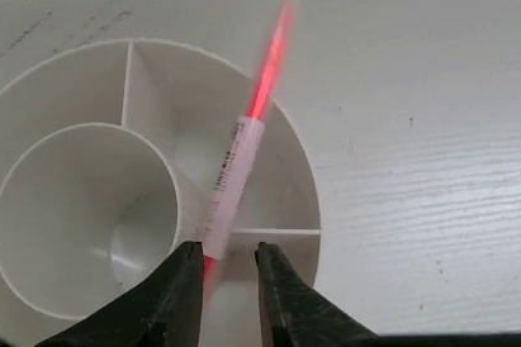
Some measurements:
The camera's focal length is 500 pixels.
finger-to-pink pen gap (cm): 4.7
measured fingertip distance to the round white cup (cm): 9.0
